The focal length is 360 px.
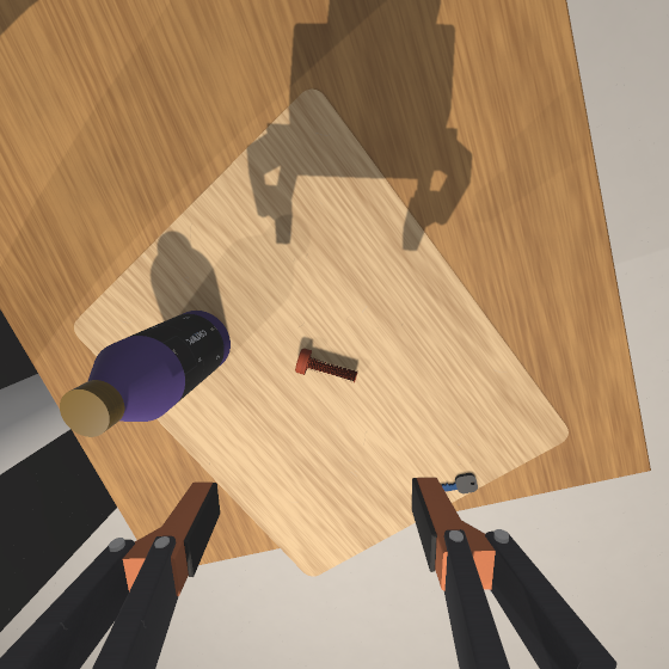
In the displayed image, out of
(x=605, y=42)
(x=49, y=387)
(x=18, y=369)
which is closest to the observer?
(x=49, y=387)

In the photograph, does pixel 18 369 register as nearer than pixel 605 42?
Yes

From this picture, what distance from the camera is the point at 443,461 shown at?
0.346m

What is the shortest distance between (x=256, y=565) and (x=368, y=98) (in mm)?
1398

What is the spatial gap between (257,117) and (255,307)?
0.152 m

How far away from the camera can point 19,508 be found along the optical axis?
50.9 centimetres

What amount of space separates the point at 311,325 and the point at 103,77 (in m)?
0.258

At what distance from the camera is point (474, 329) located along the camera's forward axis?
1.010 ft

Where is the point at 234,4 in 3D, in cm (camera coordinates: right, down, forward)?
(-7.3, -24.1, 26.4)

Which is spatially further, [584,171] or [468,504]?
[468,504]

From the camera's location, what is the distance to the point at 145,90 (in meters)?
0.286

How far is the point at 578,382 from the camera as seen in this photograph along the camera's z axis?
1.024 feet

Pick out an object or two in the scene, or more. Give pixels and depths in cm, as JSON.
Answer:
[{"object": "key", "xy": [462, 484], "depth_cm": 34.6}, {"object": "bottle", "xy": [147, 373], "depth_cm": 22.9}, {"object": "bolt", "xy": [323, 366], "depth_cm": 31.7}]

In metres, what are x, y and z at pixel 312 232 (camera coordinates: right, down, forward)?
(-0.018, -0.085, 0.301)

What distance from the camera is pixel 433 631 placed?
1.230m

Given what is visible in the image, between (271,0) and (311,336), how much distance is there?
252 mm

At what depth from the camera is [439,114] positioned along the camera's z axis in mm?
268

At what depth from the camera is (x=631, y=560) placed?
1070 mm
